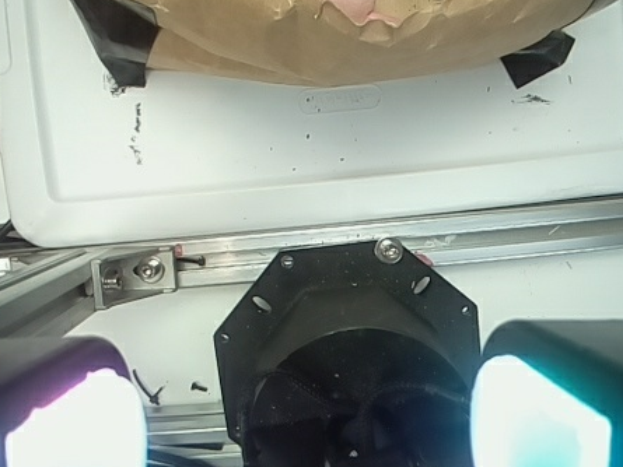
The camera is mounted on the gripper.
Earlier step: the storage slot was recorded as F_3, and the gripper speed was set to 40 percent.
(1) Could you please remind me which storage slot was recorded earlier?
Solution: F_3
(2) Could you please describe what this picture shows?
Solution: A view from above shows a crumpled brown paper-like item on a white surface, with metal rails, a black plate with angled corners and two glowing gripper fingers along the bottom edge.
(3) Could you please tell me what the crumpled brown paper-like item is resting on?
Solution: The white plastic tray
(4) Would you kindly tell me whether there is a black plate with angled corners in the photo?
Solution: Yes, there is a black plate with angled corners in the photo.
(5) Estimate the distance between the camera and the white tray seen at (359, 148). [inches] Round it. Reply in plain English.
Solution: 10 inches or so.
(6) Using depth, how far is the spot at (133, 118) from the white tray seen at (359, 148)? [inches] Round it. Reply in plain English.
Solution: I'd say 5 inches.
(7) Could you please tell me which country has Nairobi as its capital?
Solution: Kenya
(8) Camera-to-spot at (149, 158) range? [inches] Round it. Reply in plain English.
Solution: Estimated at 10 inches.
